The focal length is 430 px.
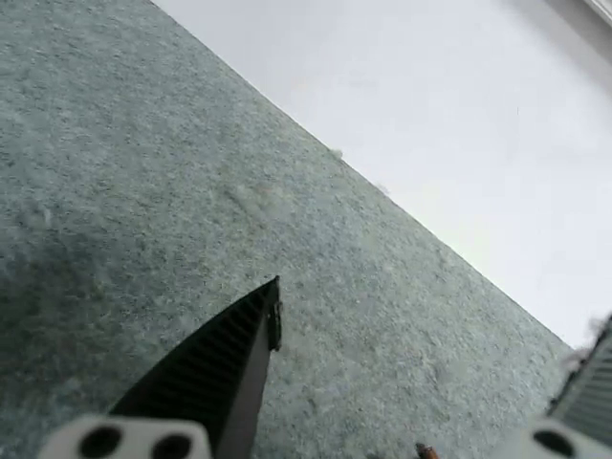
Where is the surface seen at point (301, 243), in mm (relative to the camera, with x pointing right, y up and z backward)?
(-4, -11, -326)

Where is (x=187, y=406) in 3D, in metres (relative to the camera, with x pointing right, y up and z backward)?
(-0.022, -0.033, -0.079)

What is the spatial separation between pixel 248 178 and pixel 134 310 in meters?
0.15

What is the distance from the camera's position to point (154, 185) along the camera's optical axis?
0.27 meters

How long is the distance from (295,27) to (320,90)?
62mm

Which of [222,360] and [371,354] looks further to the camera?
[371,354]

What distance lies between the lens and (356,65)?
41.6 cm

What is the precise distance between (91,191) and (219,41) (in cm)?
25.9

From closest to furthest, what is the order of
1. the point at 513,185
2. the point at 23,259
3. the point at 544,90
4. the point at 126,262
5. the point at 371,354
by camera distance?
the point at 23,259
the point at 126,262
the point at 371,354
the point at 544,90
the point at 513,185

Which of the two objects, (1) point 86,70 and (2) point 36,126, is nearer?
(2) point 36,126

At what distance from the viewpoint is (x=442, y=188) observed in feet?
1.49

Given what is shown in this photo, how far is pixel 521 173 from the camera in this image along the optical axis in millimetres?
426

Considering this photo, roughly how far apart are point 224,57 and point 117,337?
0.33 metres

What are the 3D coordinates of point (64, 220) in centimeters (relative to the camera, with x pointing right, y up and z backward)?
(-12.3, 0.4, -21.9)

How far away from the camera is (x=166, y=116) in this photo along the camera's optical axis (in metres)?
0.33

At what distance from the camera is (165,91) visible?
34.7cm

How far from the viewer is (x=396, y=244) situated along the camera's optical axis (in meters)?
0.41

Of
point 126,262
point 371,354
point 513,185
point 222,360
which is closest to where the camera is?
point 222,360

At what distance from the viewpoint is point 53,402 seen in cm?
16.7

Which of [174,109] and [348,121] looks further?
[348,121]

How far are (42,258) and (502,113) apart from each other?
38.6cm

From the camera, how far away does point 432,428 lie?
28.4cm

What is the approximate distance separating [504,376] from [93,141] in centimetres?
37.4
